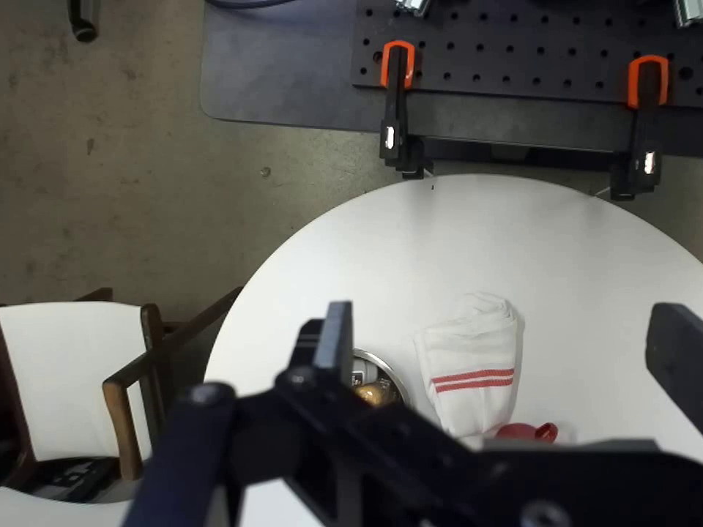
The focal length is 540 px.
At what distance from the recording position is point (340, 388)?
11.4cm

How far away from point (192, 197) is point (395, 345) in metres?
1.24

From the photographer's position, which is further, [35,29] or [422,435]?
[35,29]

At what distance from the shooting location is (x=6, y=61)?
6.327 ft

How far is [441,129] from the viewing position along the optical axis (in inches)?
17.36

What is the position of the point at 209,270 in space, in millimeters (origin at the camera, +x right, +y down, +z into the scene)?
(-456, 23, 1780)

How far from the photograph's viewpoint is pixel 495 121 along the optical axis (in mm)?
425

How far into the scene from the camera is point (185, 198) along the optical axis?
1.78 metres

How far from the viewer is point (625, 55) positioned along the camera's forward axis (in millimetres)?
384

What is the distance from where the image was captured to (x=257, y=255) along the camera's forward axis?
1.72 m

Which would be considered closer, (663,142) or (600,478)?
(600,478)

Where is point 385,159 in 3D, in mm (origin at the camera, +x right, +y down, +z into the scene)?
(28, -85, 439)

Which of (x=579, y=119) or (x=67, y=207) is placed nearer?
(x=579, y=119)

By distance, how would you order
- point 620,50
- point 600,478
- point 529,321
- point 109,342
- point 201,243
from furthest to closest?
point 201,243 → point 109,342 → point 529,321 → point 620,50 → point 600,478

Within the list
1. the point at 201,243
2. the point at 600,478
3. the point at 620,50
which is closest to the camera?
the point at 600,478

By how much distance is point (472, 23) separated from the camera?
16.49 inches

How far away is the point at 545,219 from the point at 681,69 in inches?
11.14

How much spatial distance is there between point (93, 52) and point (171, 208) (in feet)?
1.87

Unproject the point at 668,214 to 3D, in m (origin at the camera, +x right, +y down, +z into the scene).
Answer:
(0.833, -0.130, 1.347)

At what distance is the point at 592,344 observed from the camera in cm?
64.7

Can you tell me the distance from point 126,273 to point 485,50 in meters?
1.70

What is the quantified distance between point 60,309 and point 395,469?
1389 mm

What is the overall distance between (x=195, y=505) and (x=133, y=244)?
1904 millimetres
